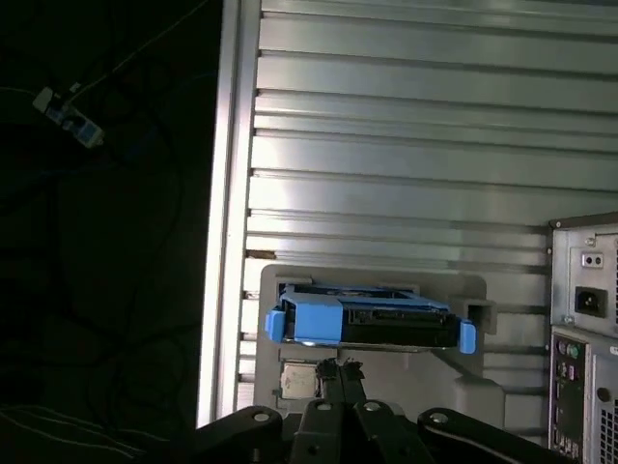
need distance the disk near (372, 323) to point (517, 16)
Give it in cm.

About 36.6 cm, straight-line.

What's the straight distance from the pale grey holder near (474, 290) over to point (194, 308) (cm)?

The distance is about 97.0 cm.

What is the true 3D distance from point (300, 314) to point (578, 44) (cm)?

Estimated: 40.6 cm.

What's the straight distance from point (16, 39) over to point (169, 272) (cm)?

Close to 86.9 cm.

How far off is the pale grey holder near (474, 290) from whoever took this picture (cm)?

Roughly 36.9 cm from the viewpoint.

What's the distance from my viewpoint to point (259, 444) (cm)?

10.1 cm, roughly.

